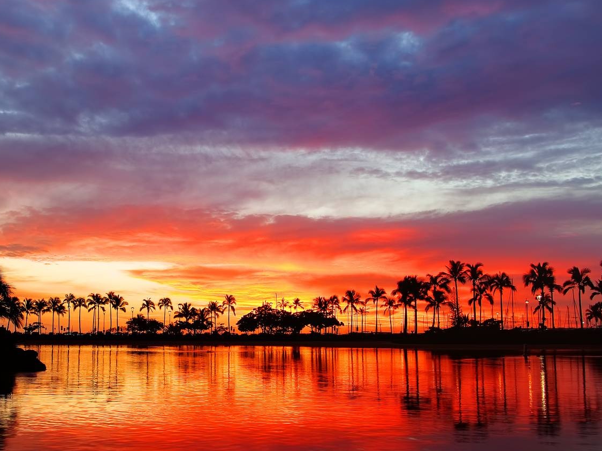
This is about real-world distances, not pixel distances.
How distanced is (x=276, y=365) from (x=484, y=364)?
16606 mm

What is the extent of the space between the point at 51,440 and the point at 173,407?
825 cm

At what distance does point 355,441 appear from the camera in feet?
57.3

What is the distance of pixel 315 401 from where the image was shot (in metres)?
27.3

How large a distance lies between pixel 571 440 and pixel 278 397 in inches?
553

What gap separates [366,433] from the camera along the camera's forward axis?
18785 millimetres

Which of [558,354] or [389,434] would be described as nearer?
[389,434]

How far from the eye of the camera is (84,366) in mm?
55167

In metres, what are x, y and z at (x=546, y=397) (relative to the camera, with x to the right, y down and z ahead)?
(9.30, 6.58, 27.57)

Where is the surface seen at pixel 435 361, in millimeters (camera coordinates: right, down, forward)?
(10897, 11073, 58519)

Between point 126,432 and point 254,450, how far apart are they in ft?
15.2

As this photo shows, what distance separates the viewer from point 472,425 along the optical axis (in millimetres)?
20132

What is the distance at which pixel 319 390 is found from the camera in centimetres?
3251

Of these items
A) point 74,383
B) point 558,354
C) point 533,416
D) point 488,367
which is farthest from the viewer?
point 558,354

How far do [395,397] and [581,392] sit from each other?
7.73 metres

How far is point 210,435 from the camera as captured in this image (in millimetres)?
18733

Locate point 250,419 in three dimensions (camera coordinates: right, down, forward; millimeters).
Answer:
(-1539, 5926, 21956)

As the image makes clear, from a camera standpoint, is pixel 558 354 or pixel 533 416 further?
pixel 558 354

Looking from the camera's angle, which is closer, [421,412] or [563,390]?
[421,412]

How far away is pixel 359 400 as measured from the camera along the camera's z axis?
2764 cm

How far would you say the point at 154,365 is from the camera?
192ft

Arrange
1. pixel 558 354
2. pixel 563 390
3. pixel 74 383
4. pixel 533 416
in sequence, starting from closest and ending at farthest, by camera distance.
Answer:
pixel 533 416 < pixel 563 390 < pixel 74 383 < pixel 558 354

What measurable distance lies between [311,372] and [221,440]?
30.4 m
